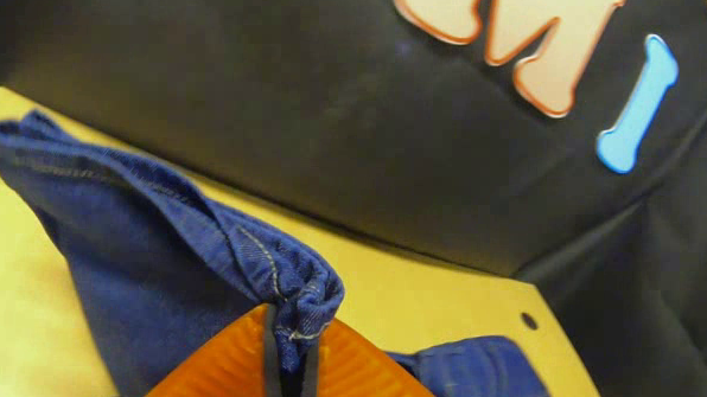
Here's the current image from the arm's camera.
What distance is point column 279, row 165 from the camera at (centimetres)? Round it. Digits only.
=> 45
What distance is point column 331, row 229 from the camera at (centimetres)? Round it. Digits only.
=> 56
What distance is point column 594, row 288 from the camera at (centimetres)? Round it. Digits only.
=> 75
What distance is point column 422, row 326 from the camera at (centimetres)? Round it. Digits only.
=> 50
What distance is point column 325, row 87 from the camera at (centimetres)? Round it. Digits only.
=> 39
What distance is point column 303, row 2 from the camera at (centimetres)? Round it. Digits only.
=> 33
